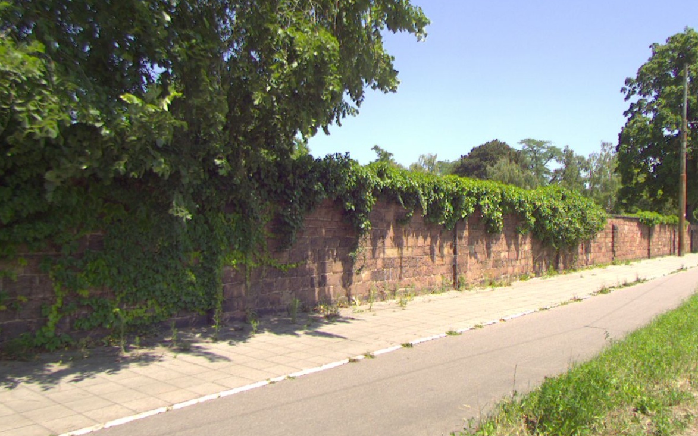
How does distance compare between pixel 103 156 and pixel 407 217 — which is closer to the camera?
pixel 103 156

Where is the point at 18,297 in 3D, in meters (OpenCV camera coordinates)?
(-3.33, 0.78, 5.95)

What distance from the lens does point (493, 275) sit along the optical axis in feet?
48.3

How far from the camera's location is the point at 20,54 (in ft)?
14.6

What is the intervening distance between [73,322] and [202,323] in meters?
1.73

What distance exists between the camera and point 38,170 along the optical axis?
5823mm

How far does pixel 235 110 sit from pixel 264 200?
5.16ft

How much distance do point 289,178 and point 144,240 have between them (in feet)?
7.95

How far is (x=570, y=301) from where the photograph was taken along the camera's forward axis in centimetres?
1175

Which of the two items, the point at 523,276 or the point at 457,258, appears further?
the point at 523,276

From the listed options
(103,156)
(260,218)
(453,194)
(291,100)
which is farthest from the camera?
(453,194)

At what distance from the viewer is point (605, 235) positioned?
64.8ft

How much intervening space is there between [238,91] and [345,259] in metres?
3.81

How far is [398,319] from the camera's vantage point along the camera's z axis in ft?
29.2

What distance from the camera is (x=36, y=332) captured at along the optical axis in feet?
19.9

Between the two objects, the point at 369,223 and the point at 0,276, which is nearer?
the point at 0,276

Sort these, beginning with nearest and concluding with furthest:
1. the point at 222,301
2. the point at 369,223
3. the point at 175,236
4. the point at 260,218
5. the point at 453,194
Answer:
1. the point at 175,236
2. the point at 222,301
3. the point at 260,218
4. the point at 369,223
5. the point at 453,194

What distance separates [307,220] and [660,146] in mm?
45537

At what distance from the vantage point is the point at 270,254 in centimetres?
873

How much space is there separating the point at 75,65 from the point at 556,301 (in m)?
9.54

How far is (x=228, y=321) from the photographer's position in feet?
26.3

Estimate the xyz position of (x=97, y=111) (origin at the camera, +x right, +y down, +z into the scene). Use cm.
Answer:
(-215, -87, 507)

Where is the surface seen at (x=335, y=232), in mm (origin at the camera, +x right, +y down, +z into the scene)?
(-223, 237, 10028)
